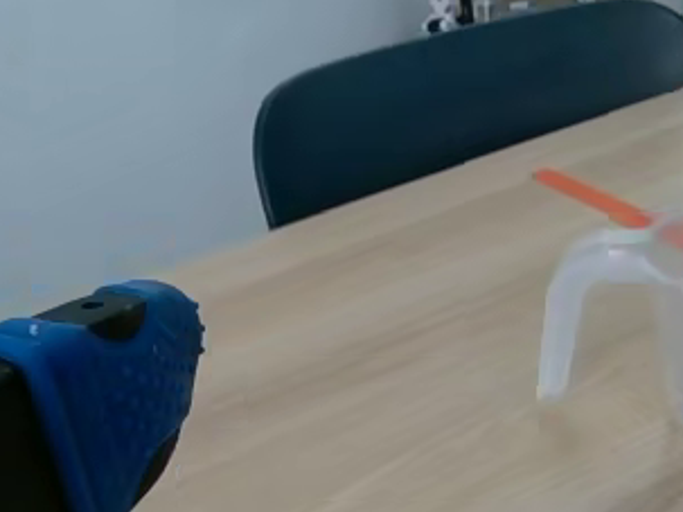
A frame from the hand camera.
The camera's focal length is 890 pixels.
the depth at pixel x=102, y=334?
0.099 m
please estimate depth for the dark chair at x=467, y=109
0.822 m
Say which is nearer to the lens: pixel x=377, y=355 or pixel x=287, y=468.
Pixel x=287, y=468
Say the depth of pixel x=325, y=95.
0.791 m
How far away does pixel x=341, y=113 sit from the point where this was shot?
0.793 m
Which object lies further away from the lens, pixel x=438, y=210 or pixel x=325, y=3?
Pixel x=325, y=3
What is the Euclidean distance between the dark chair at x=467, y=109 and pixel x=102, y=334?
0.750 m
